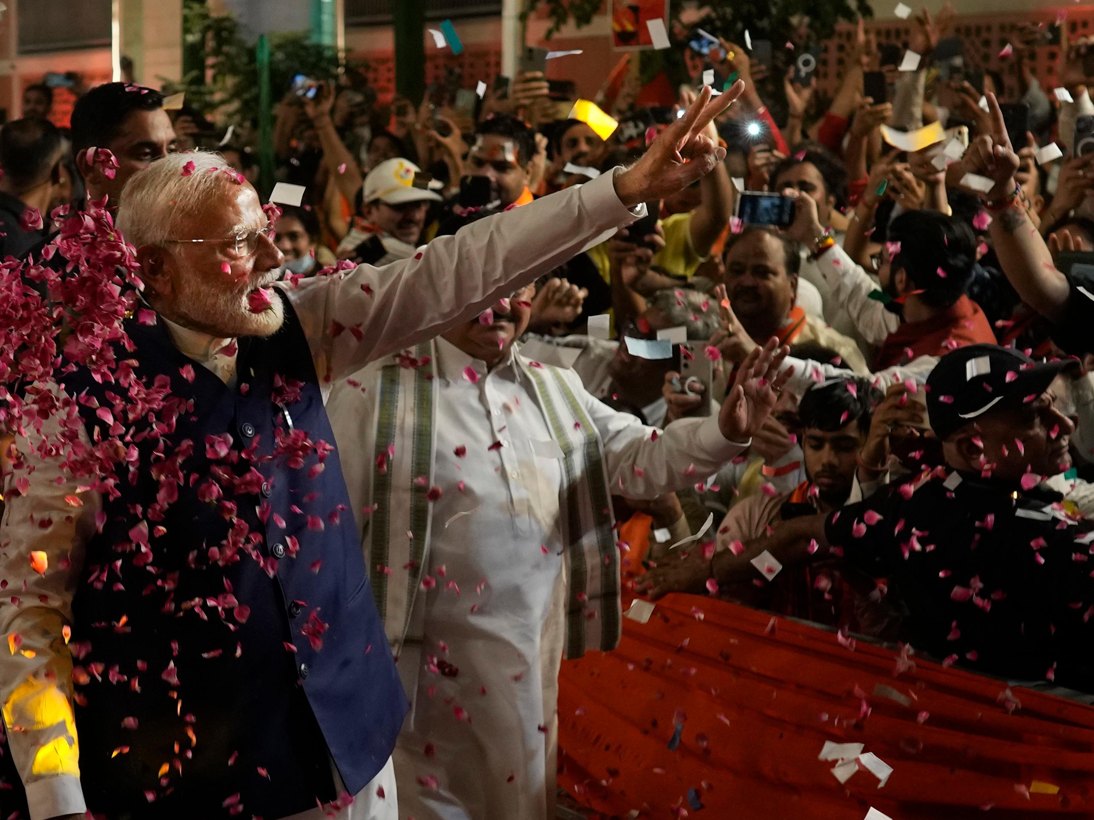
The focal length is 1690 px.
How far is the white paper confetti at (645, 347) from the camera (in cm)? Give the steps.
Edges: (626, 347), (673, 350)
Real size ≈ 13.9 cm
Apparent size = √((673 - 626)² + (350 - 347)²) = 47 px
Depth = focal length × real size / apparent size = 1690 × 13.9 / 47 = 499.8 cm
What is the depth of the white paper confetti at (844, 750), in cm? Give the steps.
Edges: (821, 750), (862, 753)
Real size ≈ 9.0 cm
Apparent size = √((862 - 821)² + (753 - 750)²) = 41 px
Depth = focal length × real size / apparent size = 1690 × 9.0 / 41 = 371.0 cm
